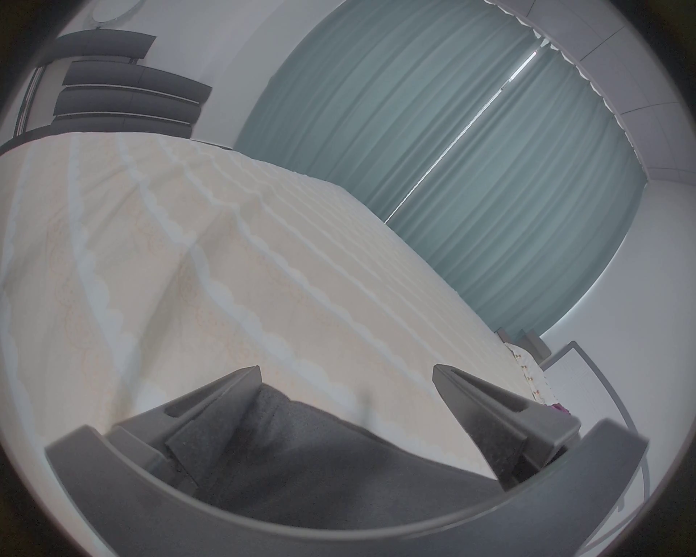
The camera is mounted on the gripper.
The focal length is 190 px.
Which has the lower depth value, the spot at column 307, row 132 or the spot at column 504, row 370? the spot at column 504, row 370
i need the depth for the spot at column 212, row 320 approximately 10.0 cm
More than 11 cm between the camera and the spot at column 206, row 223? yes
Give the depth of the spot at column 202, row 324 relative to the camera. approximately 9.4 cm
